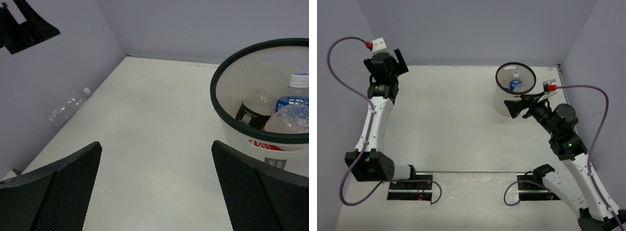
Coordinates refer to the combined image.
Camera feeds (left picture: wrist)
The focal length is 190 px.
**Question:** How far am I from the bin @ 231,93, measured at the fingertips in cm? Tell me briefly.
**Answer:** Approximately 25.9 centimeters.

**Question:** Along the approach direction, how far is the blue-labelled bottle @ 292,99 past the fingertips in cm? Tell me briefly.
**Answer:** 15.4 centimeters more.

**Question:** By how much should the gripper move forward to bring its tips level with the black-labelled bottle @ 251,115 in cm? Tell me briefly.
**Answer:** Still 15.7 centimeters.

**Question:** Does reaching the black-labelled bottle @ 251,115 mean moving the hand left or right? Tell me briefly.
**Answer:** Right, no doubt.

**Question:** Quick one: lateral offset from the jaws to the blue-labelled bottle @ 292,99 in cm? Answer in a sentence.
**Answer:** It comes to 23.6 centimeters right.

